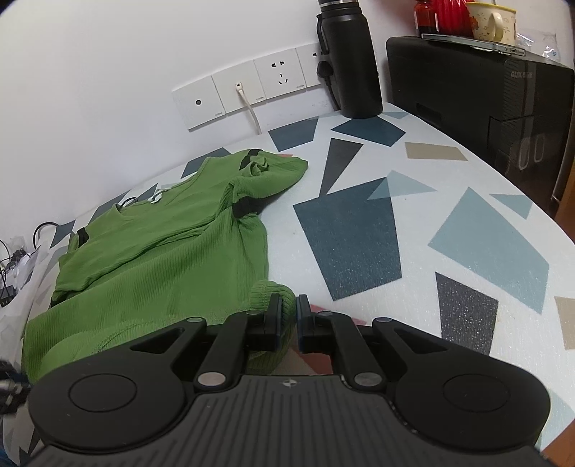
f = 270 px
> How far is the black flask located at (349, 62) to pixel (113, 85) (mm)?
453 mm
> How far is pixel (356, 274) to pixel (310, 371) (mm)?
89 mm
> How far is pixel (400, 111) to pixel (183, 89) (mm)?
415 mm
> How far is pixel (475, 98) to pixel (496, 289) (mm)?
270 mm
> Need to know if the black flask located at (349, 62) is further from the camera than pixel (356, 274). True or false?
True
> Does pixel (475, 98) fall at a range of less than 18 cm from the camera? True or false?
False
